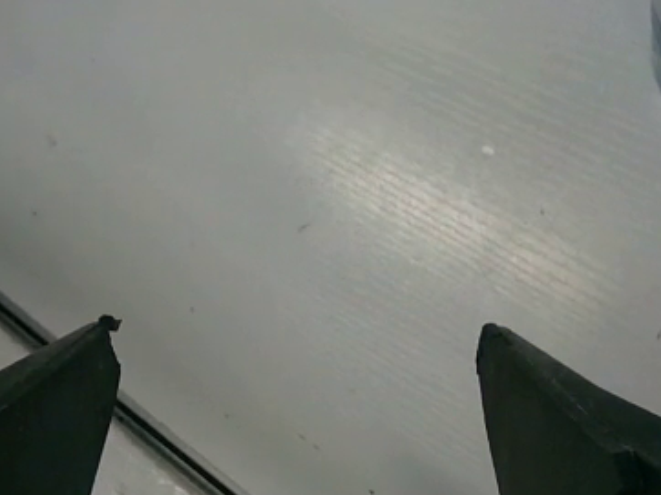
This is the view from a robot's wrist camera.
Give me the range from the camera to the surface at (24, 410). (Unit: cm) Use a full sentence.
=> The surface at (24, 410) is at a depth of 10.4 cm.
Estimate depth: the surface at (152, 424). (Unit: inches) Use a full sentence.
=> The surface at (152, 424) sits 12.7 in from the camera.
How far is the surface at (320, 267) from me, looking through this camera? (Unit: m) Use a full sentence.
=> The distance between the lens and the surface at (320, 267) is 0.304 m.
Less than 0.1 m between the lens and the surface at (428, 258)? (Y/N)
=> N
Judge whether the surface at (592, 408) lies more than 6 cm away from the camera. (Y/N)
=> Y
